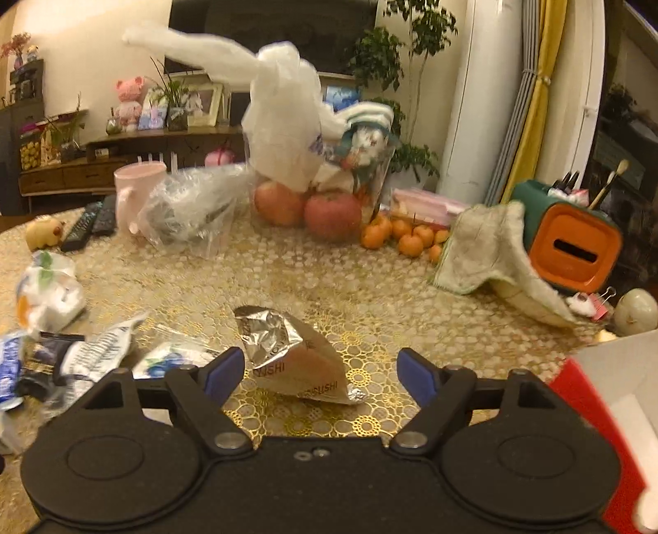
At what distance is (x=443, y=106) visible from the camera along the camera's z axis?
1390mm

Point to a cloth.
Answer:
(489, 250)

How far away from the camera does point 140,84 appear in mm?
1347

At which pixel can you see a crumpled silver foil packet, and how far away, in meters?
(294, 357), 0.171 meters

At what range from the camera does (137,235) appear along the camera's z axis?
381 millimetres

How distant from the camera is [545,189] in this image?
0.37 meters

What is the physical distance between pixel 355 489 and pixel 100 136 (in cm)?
227.9

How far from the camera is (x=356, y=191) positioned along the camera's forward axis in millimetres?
409

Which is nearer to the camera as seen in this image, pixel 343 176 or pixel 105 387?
pixel 105 387

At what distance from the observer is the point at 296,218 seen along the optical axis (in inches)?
16.91

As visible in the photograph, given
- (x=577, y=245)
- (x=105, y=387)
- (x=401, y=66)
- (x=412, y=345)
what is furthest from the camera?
(x=401, y=66)

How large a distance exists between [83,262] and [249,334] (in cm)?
31.5

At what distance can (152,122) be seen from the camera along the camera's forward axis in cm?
148.2

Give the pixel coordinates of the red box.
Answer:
[617, 415]

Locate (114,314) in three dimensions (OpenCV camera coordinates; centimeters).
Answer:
(-20.6, 3.4, 25.1)

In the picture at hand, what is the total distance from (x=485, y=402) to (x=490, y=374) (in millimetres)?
199

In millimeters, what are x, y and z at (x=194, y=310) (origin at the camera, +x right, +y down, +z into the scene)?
(-123, 29, 275)

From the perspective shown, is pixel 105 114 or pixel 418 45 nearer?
pixel 418 45

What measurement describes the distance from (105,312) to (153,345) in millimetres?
79

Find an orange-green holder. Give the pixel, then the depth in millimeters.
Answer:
(573, 244), 338 millimeters

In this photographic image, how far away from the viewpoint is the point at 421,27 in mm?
1076
